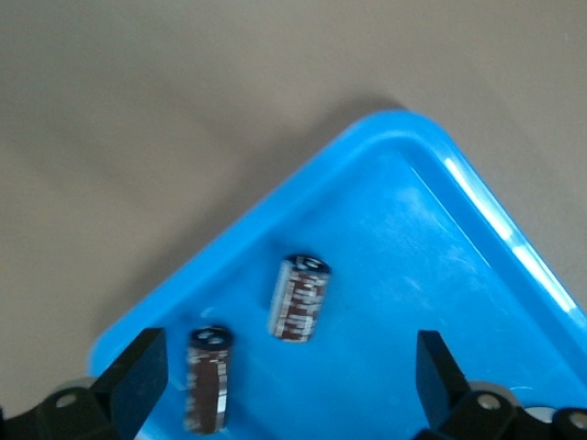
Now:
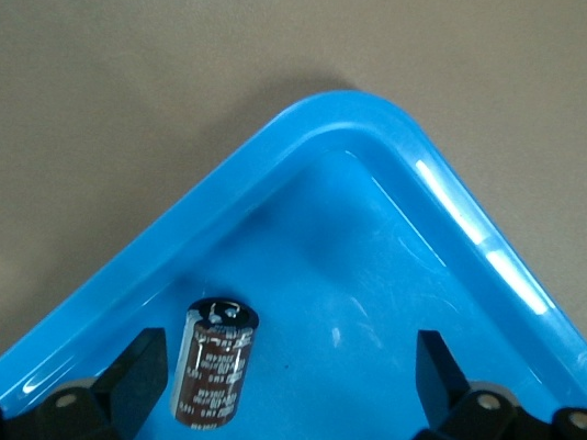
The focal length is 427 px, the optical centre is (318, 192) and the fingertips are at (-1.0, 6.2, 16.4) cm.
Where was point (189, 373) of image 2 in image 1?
[285, 302]
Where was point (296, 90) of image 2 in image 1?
[361, 108]
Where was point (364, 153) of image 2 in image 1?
[409, 152]
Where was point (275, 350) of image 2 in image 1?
[340, 295]
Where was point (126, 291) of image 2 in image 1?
[238, 250]
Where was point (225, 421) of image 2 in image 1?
[307, 338]
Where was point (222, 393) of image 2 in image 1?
[306, 318]
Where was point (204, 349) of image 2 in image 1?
[296, 285]
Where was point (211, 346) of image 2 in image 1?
[300, 283]
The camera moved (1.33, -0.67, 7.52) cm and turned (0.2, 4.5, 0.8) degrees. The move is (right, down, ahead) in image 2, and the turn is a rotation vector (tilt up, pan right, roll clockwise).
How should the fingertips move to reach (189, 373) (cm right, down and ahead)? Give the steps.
Match in image 1: (285, 302)
Lens distortion: small
Corrected for the turn = (285, 302) rotated by (-0.2, -4.5, -0.8) degrees = (253, 305)
Disparity in y = 305 − 373 = -68 px
Pixels from centre = 305 − 192 = 113 px
Depth = (focal length × move down − pixels from centre × move ahead) ÷ disparity = (427 × (-0.67) − 113 × 7.52) ÷ (-68) = (-286.09 − 849.76) ÷ (-68) = -1135.85 ÷ (-68) = 16.7 cm
Right of the camera = (x − centre x) × depth ÷ focal length = (189 − 318) × 16.7 ÷ 427 = -5.0 cm
Down from the camera = (y − centre y) × depth ÷ focal length = (373 − 192) × 16.7 ÷ 427 = 7.1 cm
From the fingertips = (right, down, depth) − fingertips = (-5.0, 7.1, 16.7) − (-1.0, 6.2, 16.4) = (-4.0, 0.9, 0.3) cm
Between the fingers? maybe
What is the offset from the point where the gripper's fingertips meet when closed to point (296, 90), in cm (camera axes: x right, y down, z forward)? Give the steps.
Match in image 1: (361, 108)
Lens distortion: small
Corrected for the turn = (361, 108) rotated by (-0.2, -4.5, -0.8) degrees = (326, 110)
Disparity in x = 326 − 296 = 30 px
Pixels from centre = 326 − 318 = 8 px
Depth = (focal length × move right − pixels from centre × move ahead) ÷ disparity = (427 × 1.33 − 8 × 7.52) ÷ 30 = (567.91 − 60.16) ÷ 30 = 507.75 ÷ 30 = 16.9 cm
Right of the camera = (x − centre x) × depth ÷ focal length = (296 − 318) × 16.9 ÷ 427 = -0.9 cm
Down from the camera = (y − centre y) × depth ÷ focal length = (90 − 192) × 16.9 ÷ 427 = -4.0 cm
From the fingertips = (right, down, depth) − fingertips = (-0.9, -4.0, 16.9) − (-1.0, 6.2, 16.4) = (0.1, -10.2, 0.5) cm
Between the fingers? no
